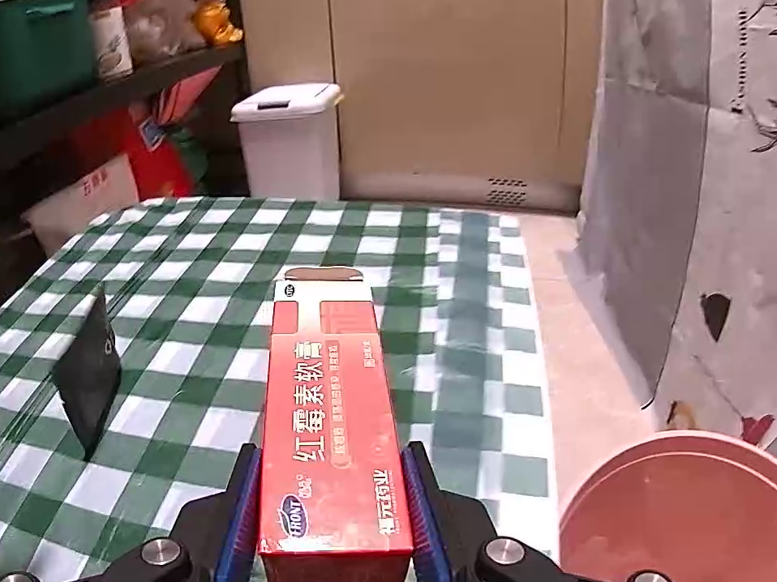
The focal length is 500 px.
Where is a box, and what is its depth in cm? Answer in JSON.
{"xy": [333, 515], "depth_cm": 10.5}
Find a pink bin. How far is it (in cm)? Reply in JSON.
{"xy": [707, 511], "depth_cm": 29.0}
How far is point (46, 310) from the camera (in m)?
0.411
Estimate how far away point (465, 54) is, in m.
0.987
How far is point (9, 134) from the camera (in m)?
0.423
